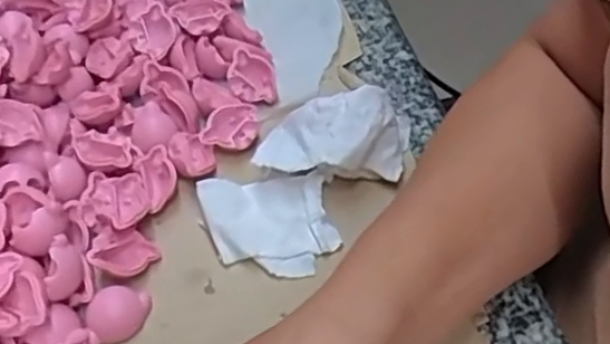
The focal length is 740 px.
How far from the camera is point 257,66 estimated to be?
18.00 inches

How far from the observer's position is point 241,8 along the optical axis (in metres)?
0.511

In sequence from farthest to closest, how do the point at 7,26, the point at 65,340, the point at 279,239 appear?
the point at 7,26, the point at 279,239, the point at 65,340

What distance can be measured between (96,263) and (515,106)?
8.58 inches

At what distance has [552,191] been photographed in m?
0.340

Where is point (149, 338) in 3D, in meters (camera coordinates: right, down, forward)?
(-0.075, 0.081, 0.356)

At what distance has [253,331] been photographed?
358 mm

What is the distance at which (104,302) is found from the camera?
1.176ft

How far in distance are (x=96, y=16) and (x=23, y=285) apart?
186 millimetres

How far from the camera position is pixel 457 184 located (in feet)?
1.081

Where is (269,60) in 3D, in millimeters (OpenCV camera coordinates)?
(-23, -70, 466)

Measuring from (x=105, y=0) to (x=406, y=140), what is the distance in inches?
8.09

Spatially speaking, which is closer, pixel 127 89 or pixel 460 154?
pixel 460 154

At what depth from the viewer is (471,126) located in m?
0.357

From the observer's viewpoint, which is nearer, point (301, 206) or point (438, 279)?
point (438, 279)

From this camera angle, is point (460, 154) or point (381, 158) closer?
point (460, 154)

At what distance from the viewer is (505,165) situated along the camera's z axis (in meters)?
0.334

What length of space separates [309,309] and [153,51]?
231 millimetres

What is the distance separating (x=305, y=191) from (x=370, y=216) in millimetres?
38

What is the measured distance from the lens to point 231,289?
374mm

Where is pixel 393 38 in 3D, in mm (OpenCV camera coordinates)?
(58, -88, 489)

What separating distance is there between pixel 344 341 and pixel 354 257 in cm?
5.2

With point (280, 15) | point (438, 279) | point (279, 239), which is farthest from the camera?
point (280, 15)
